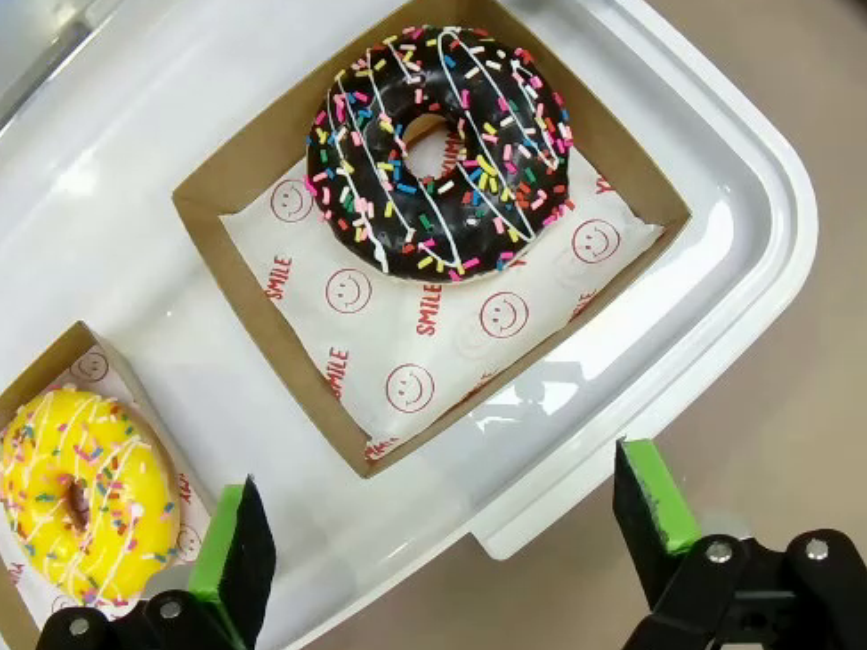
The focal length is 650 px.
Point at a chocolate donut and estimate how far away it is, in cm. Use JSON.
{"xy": [454, 225], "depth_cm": 21.1}
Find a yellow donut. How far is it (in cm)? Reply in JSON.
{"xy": [70, 438], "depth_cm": 22.4}
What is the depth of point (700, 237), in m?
0.222
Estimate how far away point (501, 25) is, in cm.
22.8
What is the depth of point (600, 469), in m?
0.206
